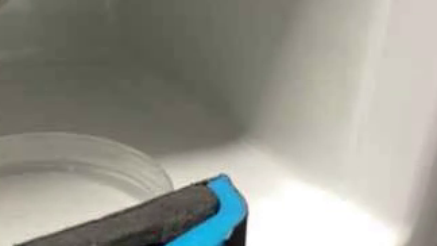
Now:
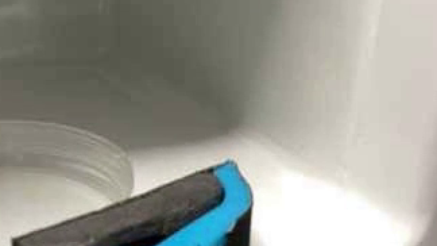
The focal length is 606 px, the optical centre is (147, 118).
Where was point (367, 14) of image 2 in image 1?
[368, 53]
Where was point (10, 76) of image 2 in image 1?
[26, 76]
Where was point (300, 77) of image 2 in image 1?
[304, 98]
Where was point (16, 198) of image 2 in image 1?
[62, 200]
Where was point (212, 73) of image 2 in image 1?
[218, 84]
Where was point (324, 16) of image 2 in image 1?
[329, 50]
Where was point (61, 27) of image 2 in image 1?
[70, 29]
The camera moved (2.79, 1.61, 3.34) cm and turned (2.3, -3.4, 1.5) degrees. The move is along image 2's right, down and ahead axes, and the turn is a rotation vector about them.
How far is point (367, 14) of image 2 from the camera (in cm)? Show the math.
Same point in image 1: (368, 53)
Lens distortion: small
Corrected for the turn = (368, 53) rotated by (-2.3, 3.4, -1.5) degrees = (407, 70)
Shift in y = 70 - 14 = 56 px
Pixels from centre = 70 - 118 = -48 px
Depth = (focal length * move down - pixels from centre * move ahead) / shift = (606 * 1.61 - (-48) * 3.34) / 56 = (975.66 - (-160.32)) / 56 = 1135.98 / 56 = 20.3 cm
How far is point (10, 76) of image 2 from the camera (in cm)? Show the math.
Same point in image 1: (26, 76)
Lens distortion: small
Corrected for the turn = (26, 76) rotated by (-2.3, 3.4, -1.5) degrees = (62, 103)
Shift in x = 62 - 10 = 52 px
Pixels from centre = 62 - 147 = -85 px
Depth = (focal length * move right - pixels from centre * move ahead) / shift = (606 * 2.79 - (-85) * 3.34) / 52 = (1690.74 - (-283.9)) / 52 = 1974.64 / 52 = 38.0 cm
